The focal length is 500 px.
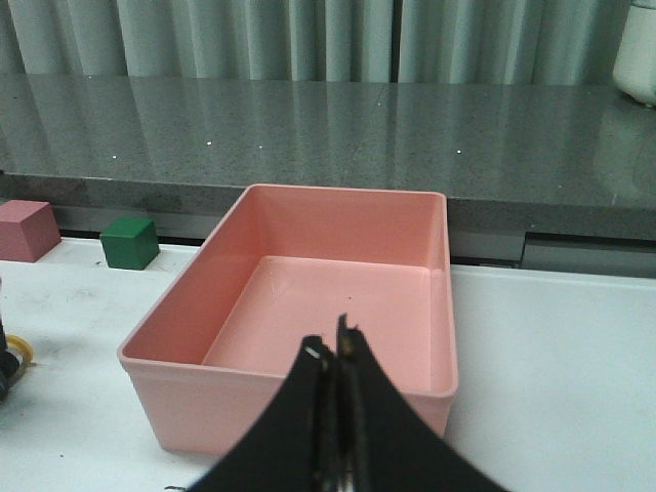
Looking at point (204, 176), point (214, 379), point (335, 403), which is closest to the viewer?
point (335, 403)

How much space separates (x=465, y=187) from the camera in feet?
2.06

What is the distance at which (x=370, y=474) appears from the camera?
0.06 m

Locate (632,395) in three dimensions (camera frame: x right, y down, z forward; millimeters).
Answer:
(272, 142, 449)

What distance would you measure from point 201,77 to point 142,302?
2.634 ft

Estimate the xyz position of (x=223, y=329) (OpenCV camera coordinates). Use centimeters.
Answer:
(-10.6, 10.0, 52.9)

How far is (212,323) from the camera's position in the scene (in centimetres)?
50.9

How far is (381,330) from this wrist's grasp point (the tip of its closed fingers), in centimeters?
41.8

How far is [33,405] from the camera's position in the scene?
0.46 m

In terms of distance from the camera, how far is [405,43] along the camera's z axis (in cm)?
112.0

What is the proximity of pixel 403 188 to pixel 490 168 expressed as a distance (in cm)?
13.7

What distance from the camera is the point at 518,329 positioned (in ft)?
1.74

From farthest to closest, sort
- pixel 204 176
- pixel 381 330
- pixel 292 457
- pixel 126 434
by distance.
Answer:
pixel 204 176 > pixel 381 330 > pixel 126 434 > pixel 292 457

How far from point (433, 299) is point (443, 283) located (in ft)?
0.33

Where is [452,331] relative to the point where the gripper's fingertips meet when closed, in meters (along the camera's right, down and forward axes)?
(0.090, 0.039, 0.252)

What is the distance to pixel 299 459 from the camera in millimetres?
68

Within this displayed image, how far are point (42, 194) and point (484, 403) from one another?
0.62 m

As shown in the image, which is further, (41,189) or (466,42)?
(466,42)

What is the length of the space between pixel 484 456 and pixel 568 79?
95.8 cm

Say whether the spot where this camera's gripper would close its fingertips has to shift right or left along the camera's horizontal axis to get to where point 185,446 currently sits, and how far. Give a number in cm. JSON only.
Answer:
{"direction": "left", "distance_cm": 11.3}

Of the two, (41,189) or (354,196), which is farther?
(41,189)

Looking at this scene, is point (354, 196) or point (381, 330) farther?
point (354, 196)

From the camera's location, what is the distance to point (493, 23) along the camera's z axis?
1095 millimetres

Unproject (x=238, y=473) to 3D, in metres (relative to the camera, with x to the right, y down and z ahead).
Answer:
(-0.011, 0.031, 0.065)

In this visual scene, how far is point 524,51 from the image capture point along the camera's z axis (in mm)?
1093

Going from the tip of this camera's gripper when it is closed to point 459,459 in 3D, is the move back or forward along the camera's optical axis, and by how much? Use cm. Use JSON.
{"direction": "back", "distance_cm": 4.8}

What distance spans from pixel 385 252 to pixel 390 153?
0.18 m
